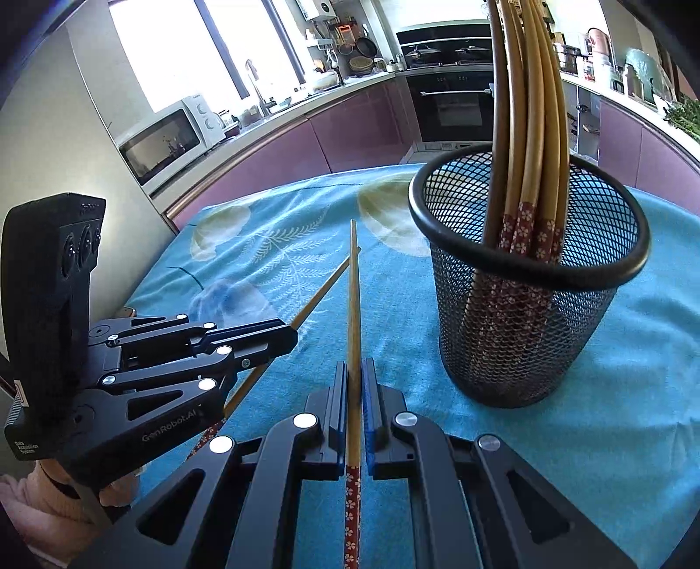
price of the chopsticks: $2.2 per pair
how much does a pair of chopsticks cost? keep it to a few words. $2.2 per pair
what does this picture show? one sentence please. two black grippers each hold a chopstick over a table with a blue cloth, next to a black mesh holder with more chopsticks, in a kitchen with purple cabinets.
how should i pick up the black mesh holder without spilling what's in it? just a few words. grip it gently and keep it upright
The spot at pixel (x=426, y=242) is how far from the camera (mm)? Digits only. 209
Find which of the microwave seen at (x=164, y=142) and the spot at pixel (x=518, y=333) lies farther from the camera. microwave seen at (x=164, y=142)
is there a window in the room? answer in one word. yes
